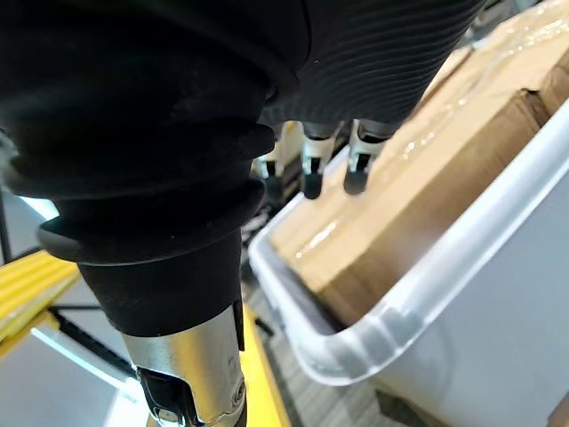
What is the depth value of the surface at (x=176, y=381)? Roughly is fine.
7 cm

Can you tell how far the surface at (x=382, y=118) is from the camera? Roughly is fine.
10 cm

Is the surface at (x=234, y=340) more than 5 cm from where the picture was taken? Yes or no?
yes

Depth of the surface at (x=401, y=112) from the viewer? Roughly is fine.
10 cm

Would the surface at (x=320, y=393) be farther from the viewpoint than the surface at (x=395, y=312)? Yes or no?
yes

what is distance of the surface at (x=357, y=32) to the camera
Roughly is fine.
6 cm

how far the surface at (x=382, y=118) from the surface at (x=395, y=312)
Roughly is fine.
13 cm

